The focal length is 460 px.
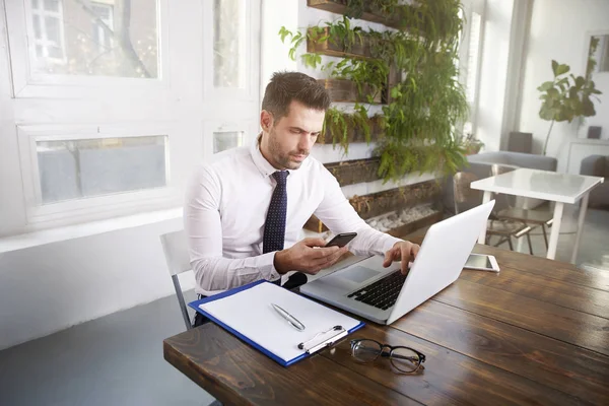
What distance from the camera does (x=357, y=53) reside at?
3.25 meters

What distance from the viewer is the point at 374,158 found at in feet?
12.0

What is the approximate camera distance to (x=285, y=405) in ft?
2.41

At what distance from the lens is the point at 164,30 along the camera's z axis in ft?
8.25

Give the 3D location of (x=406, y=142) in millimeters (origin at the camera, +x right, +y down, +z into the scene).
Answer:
(861, -510, 3889)

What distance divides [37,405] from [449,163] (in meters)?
3.69

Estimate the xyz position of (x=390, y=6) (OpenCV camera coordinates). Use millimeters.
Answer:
(637, -1460, 3426)

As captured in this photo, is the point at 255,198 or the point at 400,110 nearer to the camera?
the point at 255,198

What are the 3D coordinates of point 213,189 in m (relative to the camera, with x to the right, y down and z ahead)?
(-0.29, -0.04, 1.47)

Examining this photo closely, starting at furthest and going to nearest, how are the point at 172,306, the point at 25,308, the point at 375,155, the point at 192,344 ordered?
the point at 375,155 → the point at 172,306 → the point at 25,308 → the point at 192,344

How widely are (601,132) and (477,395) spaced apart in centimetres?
458

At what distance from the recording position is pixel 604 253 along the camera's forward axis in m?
4.14

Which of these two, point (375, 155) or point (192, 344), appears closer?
point (192, 344)

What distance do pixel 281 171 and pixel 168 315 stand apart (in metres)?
1.30

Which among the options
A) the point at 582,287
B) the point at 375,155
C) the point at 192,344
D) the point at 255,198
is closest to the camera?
the point at 192,344

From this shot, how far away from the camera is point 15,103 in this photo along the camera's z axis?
2.07 metres

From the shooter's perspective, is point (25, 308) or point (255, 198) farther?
point (25, 308)

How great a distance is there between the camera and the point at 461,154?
4379 mm

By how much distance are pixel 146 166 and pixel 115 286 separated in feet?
2.23

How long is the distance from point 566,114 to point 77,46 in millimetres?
4496

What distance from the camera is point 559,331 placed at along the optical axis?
102cm

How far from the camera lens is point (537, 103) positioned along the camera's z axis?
4.93m

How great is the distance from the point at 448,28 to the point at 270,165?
3.18 metres
